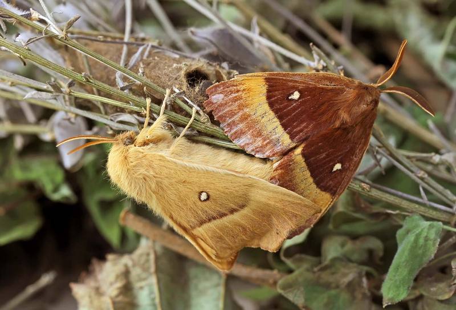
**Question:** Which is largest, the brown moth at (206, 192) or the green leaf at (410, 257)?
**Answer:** The brown moth comes out bigger.

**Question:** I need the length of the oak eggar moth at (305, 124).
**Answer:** Somewhere around 3.8 cm.

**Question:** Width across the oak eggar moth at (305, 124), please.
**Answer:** 2.1 cm or so.

